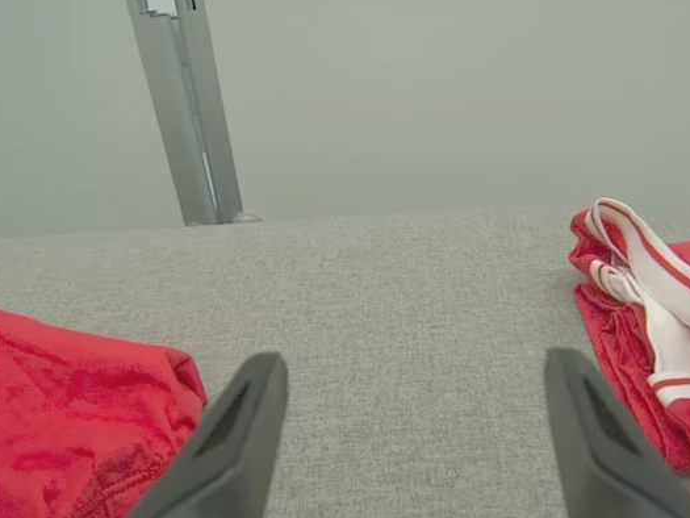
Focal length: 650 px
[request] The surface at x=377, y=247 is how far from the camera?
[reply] 16.2 in
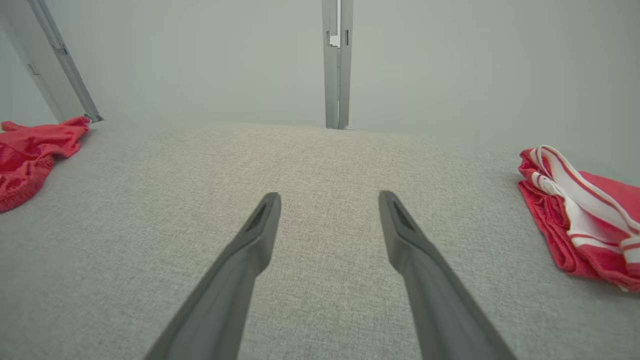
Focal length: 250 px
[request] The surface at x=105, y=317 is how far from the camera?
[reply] 7.2 in
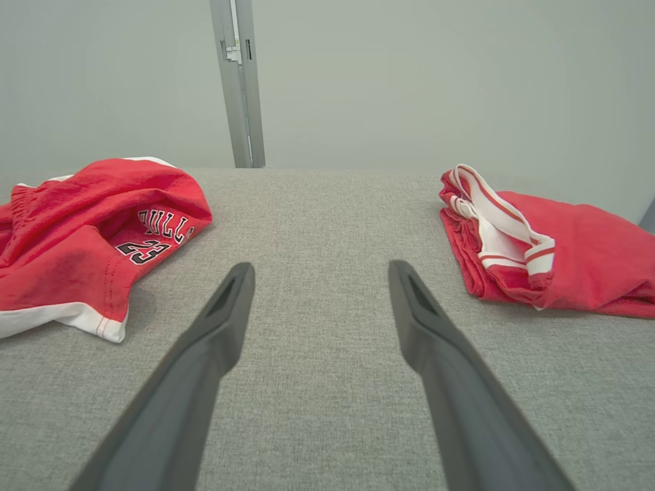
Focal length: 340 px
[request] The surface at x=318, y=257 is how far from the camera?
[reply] 11.2 in
